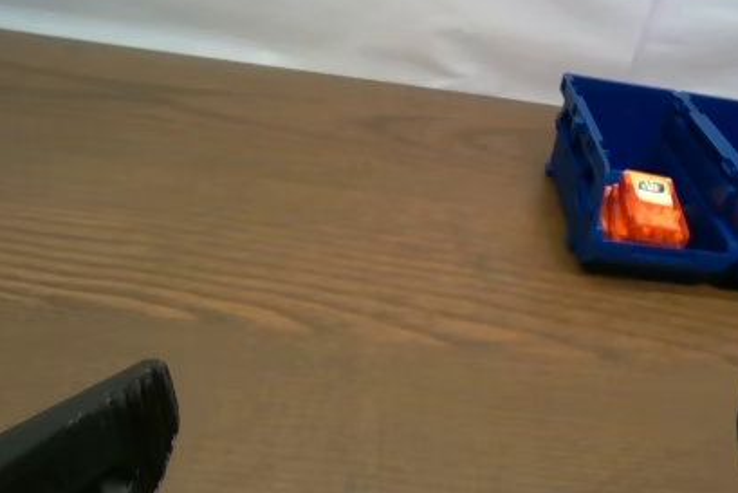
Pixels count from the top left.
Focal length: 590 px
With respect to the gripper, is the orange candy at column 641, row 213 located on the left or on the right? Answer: That's right.
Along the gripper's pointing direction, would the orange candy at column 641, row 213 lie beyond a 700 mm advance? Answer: no
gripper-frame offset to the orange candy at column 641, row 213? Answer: Move 111 mm to the right, 115 mm down and 274 mm forward.
